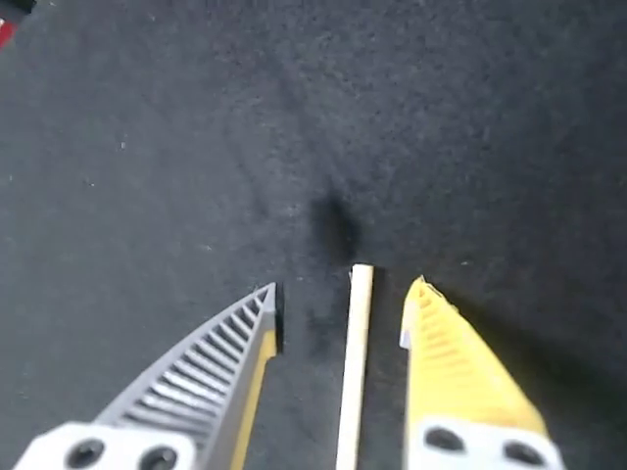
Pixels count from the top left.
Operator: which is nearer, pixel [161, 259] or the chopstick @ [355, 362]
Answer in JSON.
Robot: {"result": "chopstick @ [355, 362]"}
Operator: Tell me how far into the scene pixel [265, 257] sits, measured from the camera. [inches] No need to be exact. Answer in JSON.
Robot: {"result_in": 6}
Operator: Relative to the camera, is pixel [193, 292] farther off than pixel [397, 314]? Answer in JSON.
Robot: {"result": true}
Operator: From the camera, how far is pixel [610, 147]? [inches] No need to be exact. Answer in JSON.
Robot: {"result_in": 5}
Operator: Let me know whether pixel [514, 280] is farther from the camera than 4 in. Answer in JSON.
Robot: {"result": true}
